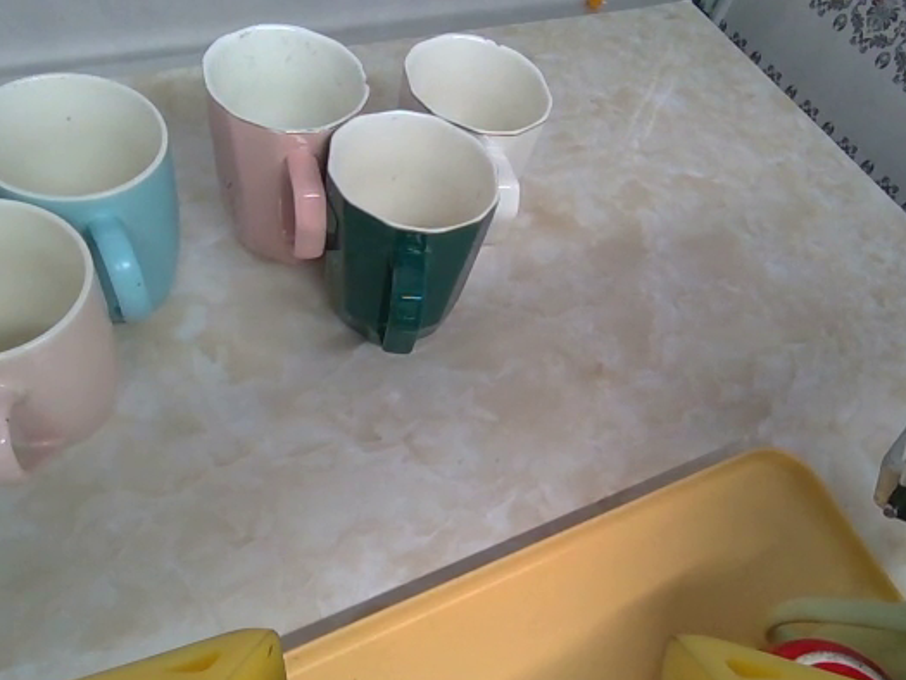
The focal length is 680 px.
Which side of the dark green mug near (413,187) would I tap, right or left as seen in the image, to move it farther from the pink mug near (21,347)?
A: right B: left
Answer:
B: left
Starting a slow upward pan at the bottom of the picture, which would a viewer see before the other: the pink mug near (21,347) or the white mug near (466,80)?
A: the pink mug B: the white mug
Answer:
A: the pink mug
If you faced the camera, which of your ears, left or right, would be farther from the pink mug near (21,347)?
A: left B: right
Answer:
A: left
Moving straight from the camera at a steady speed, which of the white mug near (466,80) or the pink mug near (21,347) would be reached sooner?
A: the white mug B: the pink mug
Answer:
B: the pink mug
